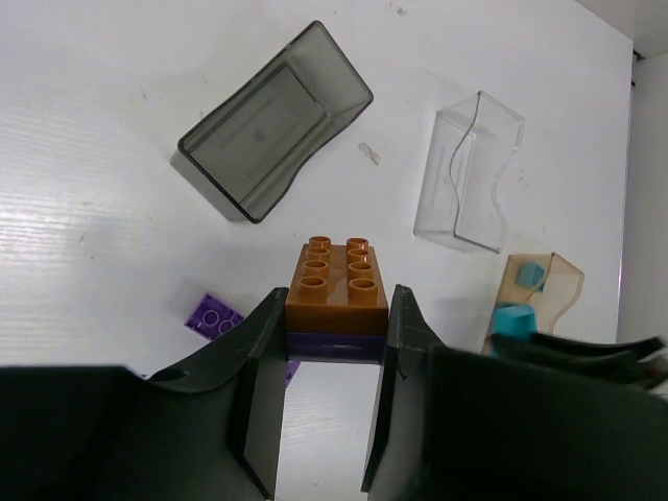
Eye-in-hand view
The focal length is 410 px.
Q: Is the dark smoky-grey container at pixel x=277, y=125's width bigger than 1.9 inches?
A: Yes.
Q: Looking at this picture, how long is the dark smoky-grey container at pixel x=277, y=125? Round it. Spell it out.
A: Seven inches.
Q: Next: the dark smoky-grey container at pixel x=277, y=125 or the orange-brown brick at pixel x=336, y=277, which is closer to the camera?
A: The orange-brown brick.
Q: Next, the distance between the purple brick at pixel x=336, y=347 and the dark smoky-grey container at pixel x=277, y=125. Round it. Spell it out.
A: Twelve inches.
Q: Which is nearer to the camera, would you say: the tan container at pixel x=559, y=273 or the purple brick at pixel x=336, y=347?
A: The purple brick.
